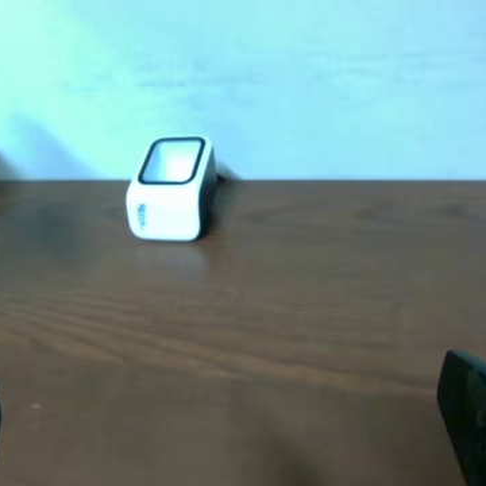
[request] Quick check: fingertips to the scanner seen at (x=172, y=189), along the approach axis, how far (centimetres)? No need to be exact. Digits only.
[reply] 39
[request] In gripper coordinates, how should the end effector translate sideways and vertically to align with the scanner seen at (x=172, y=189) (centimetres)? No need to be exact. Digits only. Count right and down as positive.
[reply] (-4, 8)
